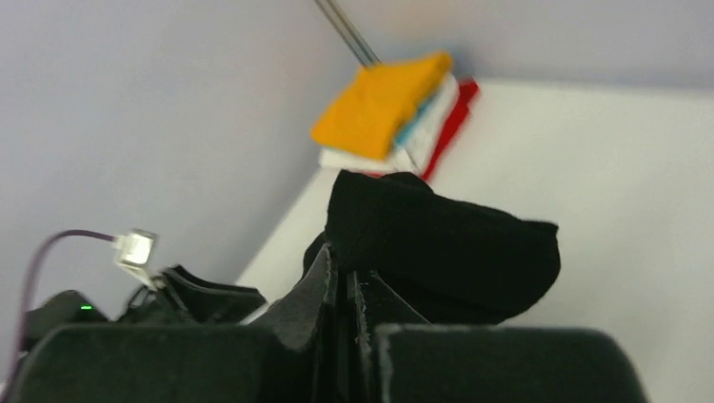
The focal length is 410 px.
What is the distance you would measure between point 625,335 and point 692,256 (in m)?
0.106

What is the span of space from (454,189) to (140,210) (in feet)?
1.903

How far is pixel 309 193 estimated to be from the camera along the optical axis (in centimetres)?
85.1

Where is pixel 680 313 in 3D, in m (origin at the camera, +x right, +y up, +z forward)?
(0.315, -0.109, 0.405)

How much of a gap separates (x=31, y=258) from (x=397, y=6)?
779 mm

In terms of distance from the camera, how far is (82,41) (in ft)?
2.103

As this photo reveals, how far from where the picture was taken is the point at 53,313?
0.400m

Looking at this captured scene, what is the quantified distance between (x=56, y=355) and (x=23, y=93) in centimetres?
78.1

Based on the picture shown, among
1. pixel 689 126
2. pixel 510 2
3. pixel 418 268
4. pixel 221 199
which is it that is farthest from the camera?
pixel 221 199

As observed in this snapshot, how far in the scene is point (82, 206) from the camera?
27.89 inches

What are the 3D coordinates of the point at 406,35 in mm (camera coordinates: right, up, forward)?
(98, 330, 817)

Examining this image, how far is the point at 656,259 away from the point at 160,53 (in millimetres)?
791

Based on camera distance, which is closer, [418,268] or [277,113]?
[418,268]

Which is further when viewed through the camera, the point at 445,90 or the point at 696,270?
the point at 445,90

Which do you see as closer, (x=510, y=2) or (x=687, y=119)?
(x=687, y=119)

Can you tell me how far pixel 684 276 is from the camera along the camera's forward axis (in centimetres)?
41.7

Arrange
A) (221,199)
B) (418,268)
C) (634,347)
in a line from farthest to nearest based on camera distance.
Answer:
(221,199)
(634,347)
(418,268)

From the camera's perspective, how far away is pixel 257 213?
3.073ft

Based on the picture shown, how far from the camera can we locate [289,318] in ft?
0.258

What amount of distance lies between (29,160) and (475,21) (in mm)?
753

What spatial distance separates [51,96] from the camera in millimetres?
637

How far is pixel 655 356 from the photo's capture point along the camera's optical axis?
39.9 cm

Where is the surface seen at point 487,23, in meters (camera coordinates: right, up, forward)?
(0.207, 0.283, 0.652)
